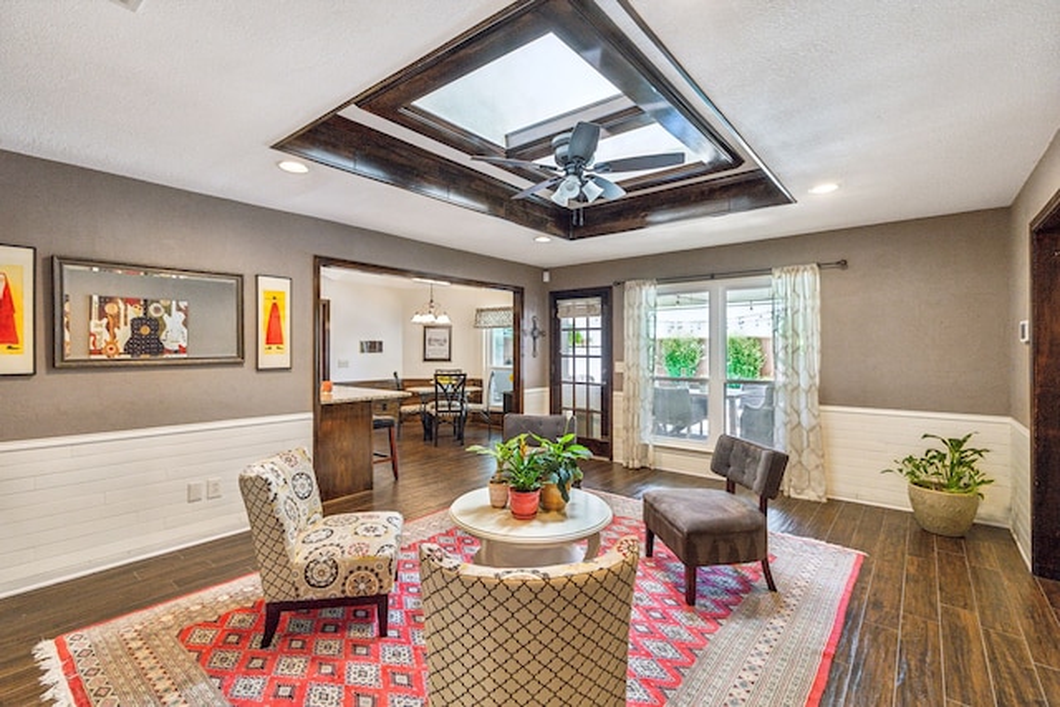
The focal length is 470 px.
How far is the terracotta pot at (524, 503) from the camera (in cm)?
238.3
